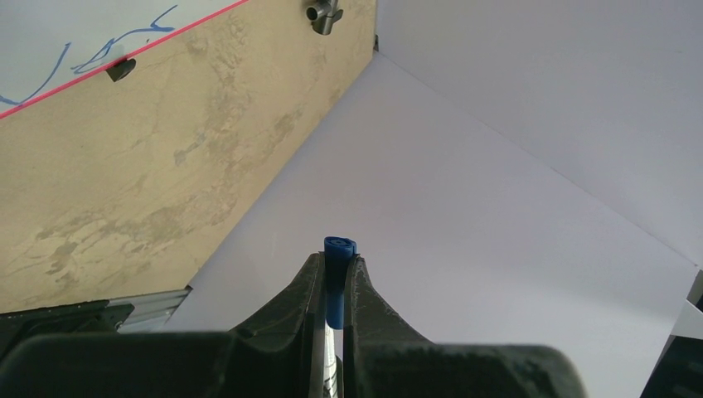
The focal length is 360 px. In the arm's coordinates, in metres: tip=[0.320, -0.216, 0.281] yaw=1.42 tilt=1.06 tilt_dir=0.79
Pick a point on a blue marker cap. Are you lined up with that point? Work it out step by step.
Blue marker cap: pixel (340, 246)
Going straight down, the gripper lands at: (21, 34)
Offset right in the picture ~ 0.005 m
Offset up in the picture ~ 0.019 m (measured parallel to the ground, though from here the point appears below the landing spot)
Picture right, in the arm's axes = (cos(yaw), sin(yaw)) = (cos(1.42), sin(1.42)) = (0.150, 0.989)
Picture up, in the arm's axes = (-sin(yaw), cos(yaw)) = (-0.989, 0.150)
Move = offset right * picture right + offset up * picture up = 0.005 * (0.150, 0.989) + 0.019 * (-0.989, 0.150) = (-0.018, 0.008) m
Target = tip + move = (0.320, -0.216) + (-0.018, 0.008) = (0.302, -0.208) m
Length of the move = sqrt((-0.018)**2 + 0.008**2) = 0.01970 m
Lined up (within 0.02 m)? 0.01970 < 0.02, so yes
